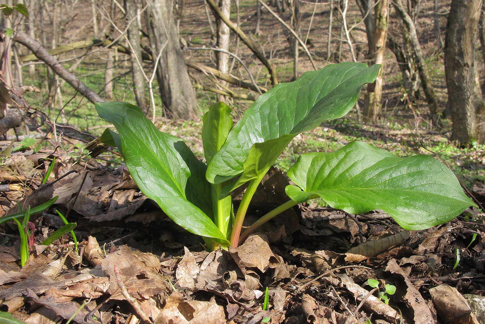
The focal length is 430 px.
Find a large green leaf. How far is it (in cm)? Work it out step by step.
Pixel: (380, 184)
Endpoints: (290, 169), (472, 201)
Size in the image = √((472 - 290)² + (201 - 169)²) = 185 px
Actual size ≈ 16.3 cm
Distance = focal length × actual size / size in the image = 430 × 16.3 / 185 = 37.9 cm
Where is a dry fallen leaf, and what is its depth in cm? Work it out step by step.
Pixel: (375, 247)
Endpoints: (345, 258), (408, 234)
Size in the image = √((408 - 345)² + (258 - 234)²) = 67 px
Actual size ≈ 6.9 cm
Distance = focal length × actual size / size in the image = 430 × 6.9 / 67 = 44.3 cm
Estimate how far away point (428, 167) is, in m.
0.376
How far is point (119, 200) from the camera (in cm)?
52.7
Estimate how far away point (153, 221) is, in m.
0.473
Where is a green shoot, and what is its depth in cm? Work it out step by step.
Pixel: (23, 243)
Endpoints: (16, 218), (25, 264)
Size in the image = √((25 - 16)² + (264 - 218)²) = 47 px
Actual size ≈ 4.2 cm
Distance = focal length × actual size / size in the image = 430 × 4.2 / 47 = 38.4 cm
